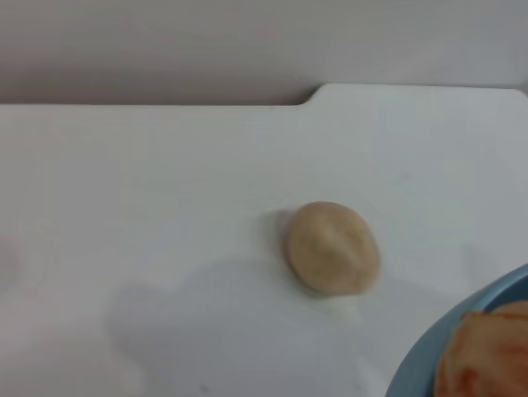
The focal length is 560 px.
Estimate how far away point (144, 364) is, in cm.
28.8
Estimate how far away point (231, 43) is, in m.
0.40
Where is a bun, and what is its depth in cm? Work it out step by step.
Pixel: (331, 247)
Endpoints: (285, 249), (377, 249)
Size in the image = 377 - 285 = 92 px
Actual size ≈ 6.0 cm
Distance = focal length * actual size / size in the image = 560 * 6.0 / 92 = 36.5 cm
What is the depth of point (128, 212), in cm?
32.9
